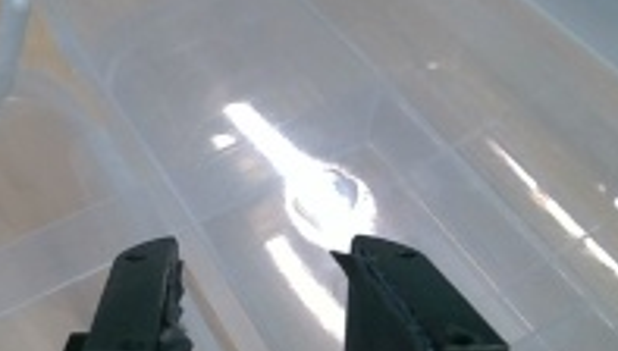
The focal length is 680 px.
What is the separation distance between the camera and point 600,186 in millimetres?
375

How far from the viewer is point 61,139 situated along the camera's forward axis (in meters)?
0.370

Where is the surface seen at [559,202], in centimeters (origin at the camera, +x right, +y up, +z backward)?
(12.5, -1.5, -36.7)

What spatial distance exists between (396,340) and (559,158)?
32.4 centimetres

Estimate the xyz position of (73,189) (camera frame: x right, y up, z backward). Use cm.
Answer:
(-12.6, -0.7, -35.2)

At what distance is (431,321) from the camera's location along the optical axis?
3.21 inches

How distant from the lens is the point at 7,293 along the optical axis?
315 millimetres

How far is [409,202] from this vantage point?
0.360 m

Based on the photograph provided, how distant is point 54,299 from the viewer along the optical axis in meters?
0.312

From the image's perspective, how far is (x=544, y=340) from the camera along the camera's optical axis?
12.55 inches

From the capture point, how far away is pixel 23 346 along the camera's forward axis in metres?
0.299

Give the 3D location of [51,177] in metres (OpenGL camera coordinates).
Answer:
(-0.139, 0.000, -0.354)

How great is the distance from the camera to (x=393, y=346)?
0.086 m
